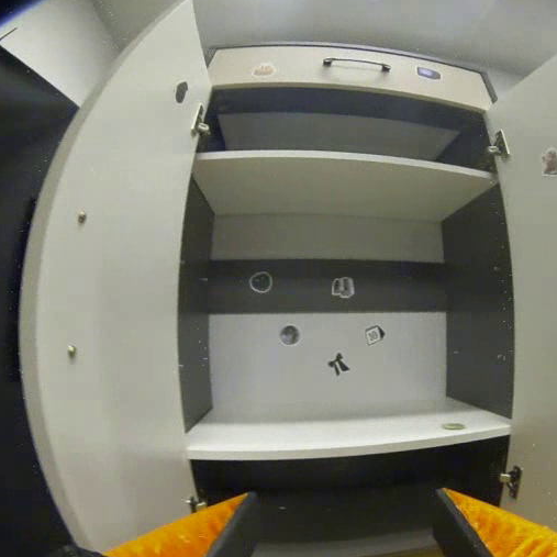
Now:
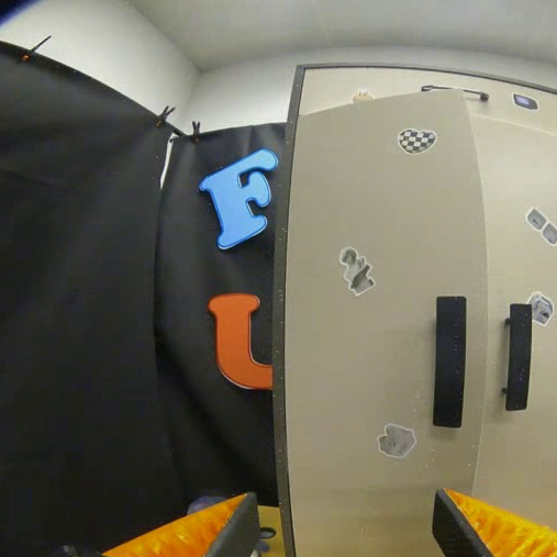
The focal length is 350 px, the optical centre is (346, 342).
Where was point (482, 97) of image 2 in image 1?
[384, 68]
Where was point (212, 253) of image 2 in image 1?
hidden
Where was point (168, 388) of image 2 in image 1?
hidden
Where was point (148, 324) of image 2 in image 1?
hidden
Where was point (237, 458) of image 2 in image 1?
hidden
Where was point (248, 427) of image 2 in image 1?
hidden
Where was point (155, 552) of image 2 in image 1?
on the gripper
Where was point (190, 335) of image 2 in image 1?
hidden
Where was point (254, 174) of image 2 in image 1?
hidden
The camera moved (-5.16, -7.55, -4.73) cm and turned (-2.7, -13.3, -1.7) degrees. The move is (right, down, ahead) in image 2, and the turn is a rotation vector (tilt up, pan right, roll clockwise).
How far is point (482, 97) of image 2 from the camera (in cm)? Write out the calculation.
Match in image 1: (384, 68)
Lens distortion: too large to triangulate
Depth by eye ≈ 39.0 cm
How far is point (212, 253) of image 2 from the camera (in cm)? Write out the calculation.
Match in image 1: hidden, so can't triangulate
Depth by eye ≈ 96.8 cm
